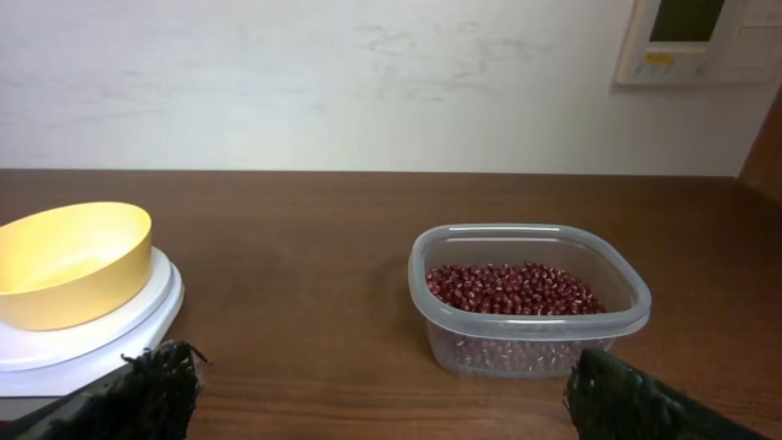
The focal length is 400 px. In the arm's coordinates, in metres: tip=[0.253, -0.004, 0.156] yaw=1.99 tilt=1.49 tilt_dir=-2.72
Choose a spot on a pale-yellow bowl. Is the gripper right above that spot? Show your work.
Pale-yellow bowl: pixel (75, 248)
Where the gripper would land: below the image
Error right in the image ~ -0.273 m
Error up in the image ~ 0.216 m
Image right, in the arm's axes = (cos(yaw), sin(yaw)) = (cos(1.99), sin(1.99)) = (-0.407, 0.913)
Image up, in the arm's axes = (-sin(yaw), cos(yaw)) = (-0.913, -0.407)
Move = error right * image right + error up * image up = -0.273 * (-0.407, 0.913) + 0.216 * (-0.913, -0.407) = (-0.086, -0.337) m
Goal = tip + move = (0.253, -0.004) + (-0.086, -0.337) = (0.167, -0.341) m
Length of the move = sqrt((-0.086)**2 + (-0.337)**2) = 0.348 m
Lined up (within 0.02 m)? 0.348 >= 0.02, so no
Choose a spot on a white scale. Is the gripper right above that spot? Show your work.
White scale: pixel (53, 361)
Where the gripper would land: below the image
Error right in the image ~ -0.227 m
Error up in the image ~ 0.115 m
Image right, in the arm's axes = (cos(yaw), sin(yaw)) = (cos(1.99), sin(1.99)) = (-0.407, 0.913)
Image up, in the arm's axes = (-sin(yaw), cos(yaw)) = (-0.913, -0.407)
Move = error right * image right + error up * image up = -0.227 * (-0.407, 0.913) + 0.115 * (-0.913, -0.407) = (-0.013, -0.254) m
Goal = tip + move = (0.253, -0.004) + (-0.013, -0.254) = (0.240, -0.258) m
Length of the move = sqrt((-0.013)**2 + (-0.254)**2) = 0.254 m
Lined up (within 0.02 m)? 0.254 >= 0.02, so no
